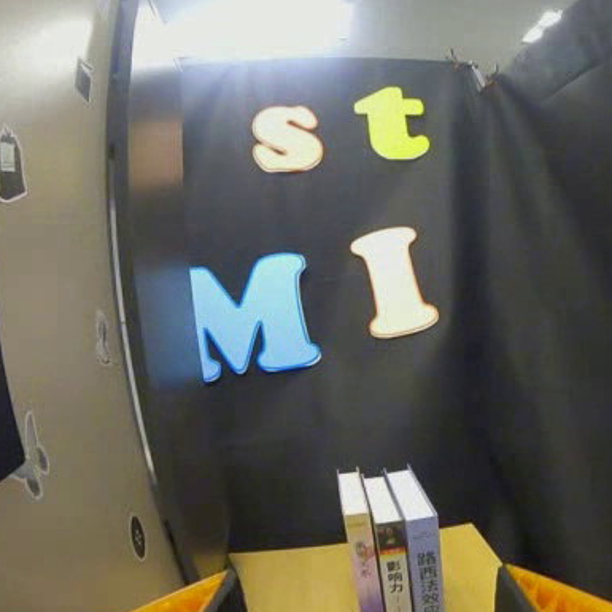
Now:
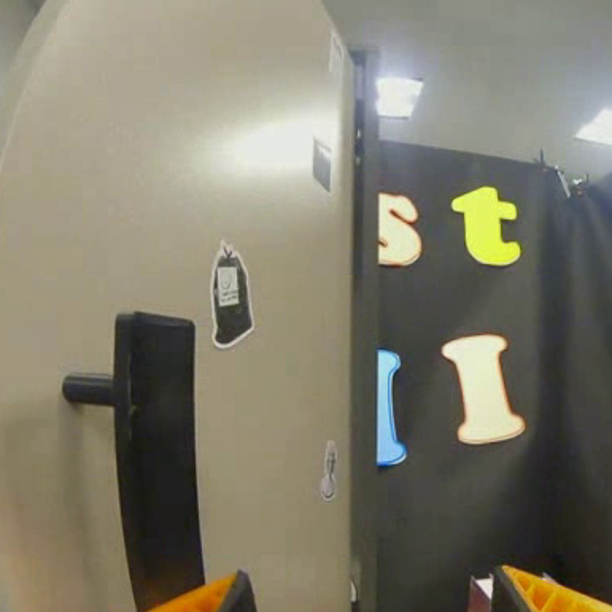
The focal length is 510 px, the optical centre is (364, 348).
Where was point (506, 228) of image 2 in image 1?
[412, 123]
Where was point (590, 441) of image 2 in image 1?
[510, 328]
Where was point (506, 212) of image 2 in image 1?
[412, 108]
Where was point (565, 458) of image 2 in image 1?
[486, 345]
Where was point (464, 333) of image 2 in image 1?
[372, 228]
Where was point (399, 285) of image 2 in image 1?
[301, 188]
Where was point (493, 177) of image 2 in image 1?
[398, 77]
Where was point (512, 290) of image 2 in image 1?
[421, 182]
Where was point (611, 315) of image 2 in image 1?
[524, 197]
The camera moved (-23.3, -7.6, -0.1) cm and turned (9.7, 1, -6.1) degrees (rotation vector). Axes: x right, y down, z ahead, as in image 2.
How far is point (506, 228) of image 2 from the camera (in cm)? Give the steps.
In image 1: (412, 123)
Lens distortion: too large to triangulate
Depth by eye: about 140.3 cm
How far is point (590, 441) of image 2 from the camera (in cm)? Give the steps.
In image 1: (510, 328)
Lens distortion: too large to triangulate
Depth by eye: about 111.4 cm
